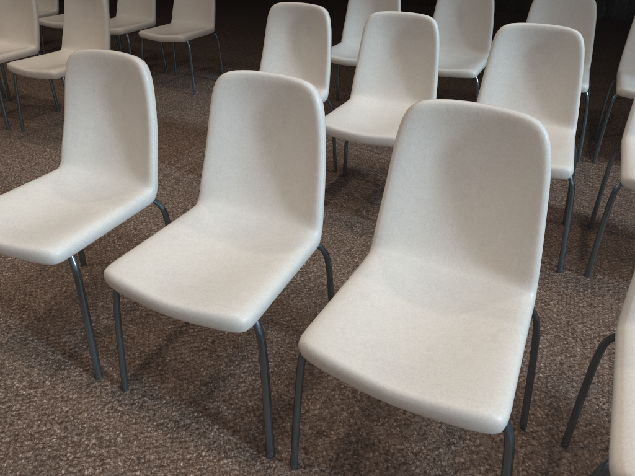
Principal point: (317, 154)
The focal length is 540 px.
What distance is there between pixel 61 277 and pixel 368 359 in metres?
1.50

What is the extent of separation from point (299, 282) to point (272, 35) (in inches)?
56.0

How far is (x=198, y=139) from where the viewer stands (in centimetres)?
348

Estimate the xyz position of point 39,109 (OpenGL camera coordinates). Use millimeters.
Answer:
(-2041, 328, -3988)

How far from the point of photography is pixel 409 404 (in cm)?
106

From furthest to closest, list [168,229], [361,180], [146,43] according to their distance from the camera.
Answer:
1. [146,43]
2. [361,180]
3. [168,229]

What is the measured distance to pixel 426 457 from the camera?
1444 millimetres

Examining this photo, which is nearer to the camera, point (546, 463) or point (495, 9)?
point (546, 463)

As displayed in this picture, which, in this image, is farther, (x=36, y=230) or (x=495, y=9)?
(x=495, y=9)

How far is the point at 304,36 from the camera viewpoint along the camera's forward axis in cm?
290

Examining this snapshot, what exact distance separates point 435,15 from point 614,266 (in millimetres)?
2069

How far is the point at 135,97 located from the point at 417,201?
3.27ft

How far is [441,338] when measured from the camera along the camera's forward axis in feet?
3.98

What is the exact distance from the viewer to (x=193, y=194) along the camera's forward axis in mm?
2794

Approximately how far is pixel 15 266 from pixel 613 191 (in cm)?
236

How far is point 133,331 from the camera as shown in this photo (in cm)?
187

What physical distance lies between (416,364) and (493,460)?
0.54m

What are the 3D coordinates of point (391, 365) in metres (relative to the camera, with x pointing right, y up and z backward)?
(0.15, -0.44, -1.14)

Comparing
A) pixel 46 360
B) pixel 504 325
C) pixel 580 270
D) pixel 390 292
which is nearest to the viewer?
pixel 504 325

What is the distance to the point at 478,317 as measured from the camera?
4.16ft

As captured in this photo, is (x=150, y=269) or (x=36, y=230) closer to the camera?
(x=150, y=269)

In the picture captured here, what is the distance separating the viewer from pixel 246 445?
1.47m

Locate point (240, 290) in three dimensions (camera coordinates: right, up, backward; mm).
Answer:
(-188, -336, -1334)
